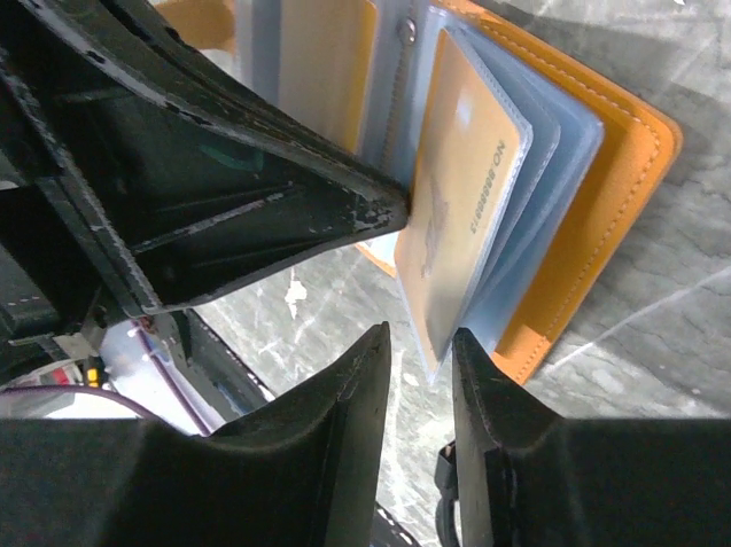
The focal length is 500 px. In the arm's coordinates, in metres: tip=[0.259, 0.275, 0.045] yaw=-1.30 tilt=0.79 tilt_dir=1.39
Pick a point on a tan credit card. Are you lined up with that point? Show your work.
Tan credit card: at (474, 142)
Going straight down, the gripper lands at: (430, 327)
Error right in the picture: about 0.011 m
Error up in the picture: about 0.059 m
Picture right, in the arm's axes = (cos(yaw), sin(yaw)) = (cos(-1.30), sin(-1.30)) = (0.267, -0.964)
Picture up, in the arm's axes = (-sin(yaw), cos(yaw)) = (0.964, 0.267)
Move = error right * picture right + error up * picture up = 0.011 * (0.267, -0.964) + 0.059 * (0.964, 0.267) = (0.060, 0.005) m
Target = tip + move = (0.259, 0.275) + (0.060, 0.005) = (0.319, 0.280) m
Length of the move = sqrt(0.060^2 + 0.005^2) = 0.060 m
Lined up (within 0.02 m)? 0.060 >= 0.02, so no
